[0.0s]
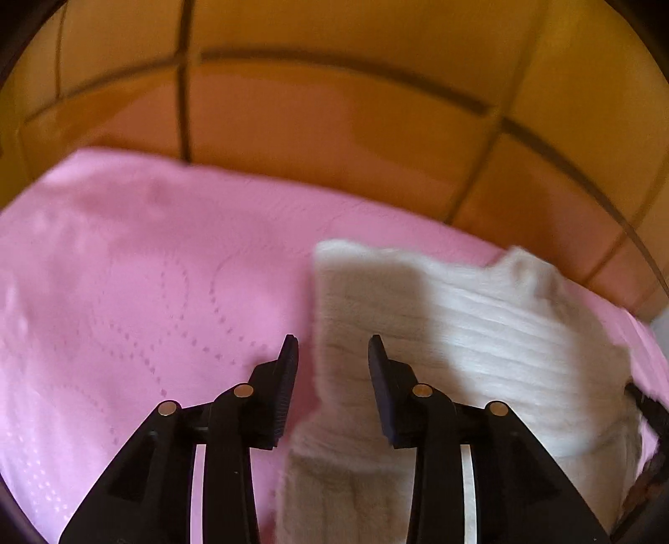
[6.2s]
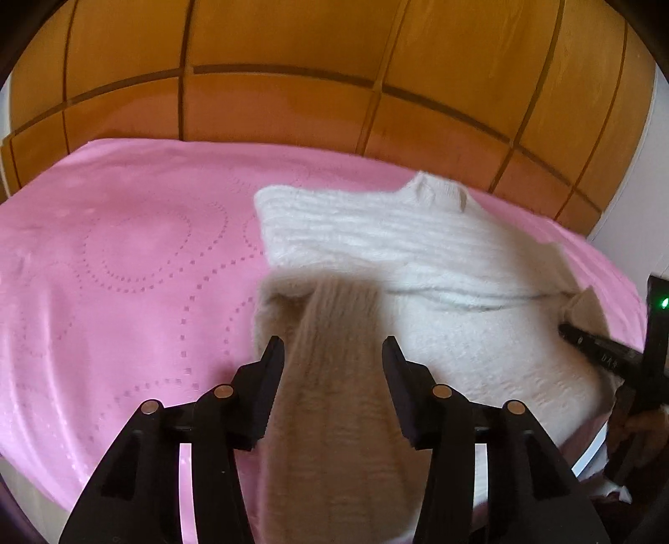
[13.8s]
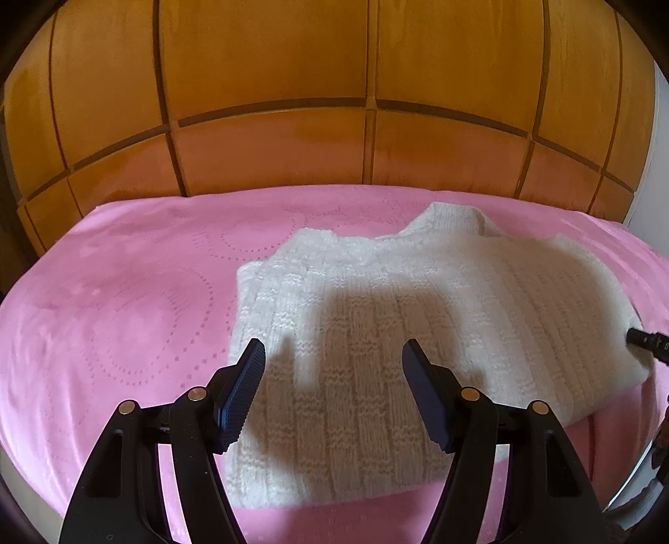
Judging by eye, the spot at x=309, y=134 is 0.422 meters from the camera.
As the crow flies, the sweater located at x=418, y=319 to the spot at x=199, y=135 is 0.493 meters.
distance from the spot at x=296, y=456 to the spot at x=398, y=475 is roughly 0.056 meters
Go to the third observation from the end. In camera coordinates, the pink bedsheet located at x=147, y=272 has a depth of 0.167 meters.
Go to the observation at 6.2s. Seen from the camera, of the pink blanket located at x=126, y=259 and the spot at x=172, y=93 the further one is the spot at x=172, y=93.
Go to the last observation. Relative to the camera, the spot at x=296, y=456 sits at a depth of 0.113 meters.
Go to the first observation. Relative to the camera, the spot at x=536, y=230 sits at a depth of 0.322 meters.
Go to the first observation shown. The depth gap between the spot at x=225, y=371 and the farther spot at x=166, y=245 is 0.054 meters.
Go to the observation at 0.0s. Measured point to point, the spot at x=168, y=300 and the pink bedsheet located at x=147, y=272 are 0.038 meters apart.
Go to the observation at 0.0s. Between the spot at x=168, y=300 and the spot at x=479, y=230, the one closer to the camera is the spot at x=168, y=300.
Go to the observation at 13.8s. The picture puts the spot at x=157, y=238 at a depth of 0.326 meters.
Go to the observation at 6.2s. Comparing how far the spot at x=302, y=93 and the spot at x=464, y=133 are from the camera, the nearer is the spot at x=302, y=93.
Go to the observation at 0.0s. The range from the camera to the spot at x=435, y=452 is 0.052 meters.
